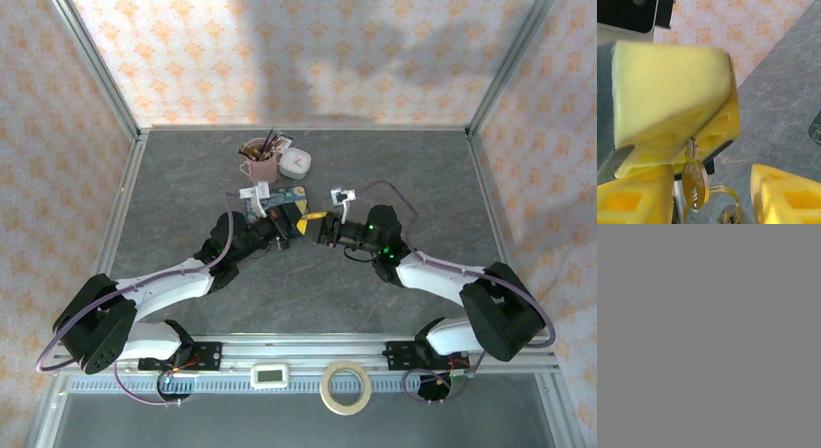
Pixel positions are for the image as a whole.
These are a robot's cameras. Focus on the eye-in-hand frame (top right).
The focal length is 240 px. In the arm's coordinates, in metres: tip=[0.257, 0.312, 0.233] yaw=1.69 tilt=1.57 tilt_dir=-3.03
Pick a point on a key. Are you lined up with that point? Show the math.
Key: at (693, 175)
Spot straight below the gripper: (713, 175)
Gap right in the picture ≈ -0.002 m
Gap up in the picture ≈ -0.006 m
Picture right, in the arm's axes = (cos(yaw), sin(yaw)) = (cos(1.69), sin(1.69)) = (-0.119, 0.993)
Picture up, in the arm's axes = (-sin(yaw), cos(yaw)) = (-0.993, -0.119)
Move = gap right × picture right + gap up × picture up = -0.002 × (-0.119, 0.993) + (-0.006) × (-0.993, -0.119) = (0.006, -0.001) m
New position = tip + move = (0.257, 0.312) + (0.006, -0.001) = (0.263, 0.311) m
Distance to move = √(0.006² + (-0.001)²) = 0.006 m
Lined up (within 0.02 m)? 0.006 < 0.02, so yes
